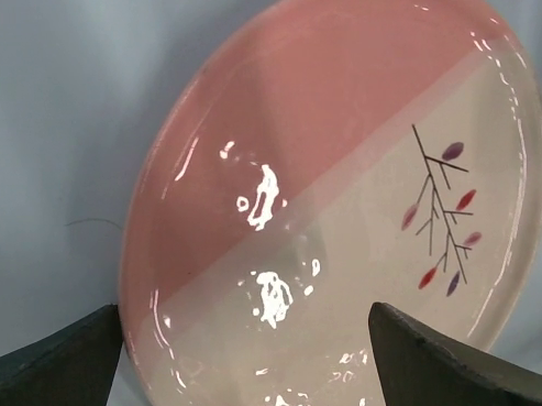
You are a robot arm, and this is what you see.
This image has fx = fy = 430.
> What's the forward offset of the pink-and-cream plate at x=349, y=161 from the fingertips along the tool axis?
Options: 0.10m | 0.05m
0.05m
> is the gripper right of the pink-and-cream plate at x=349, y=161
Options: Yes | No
No
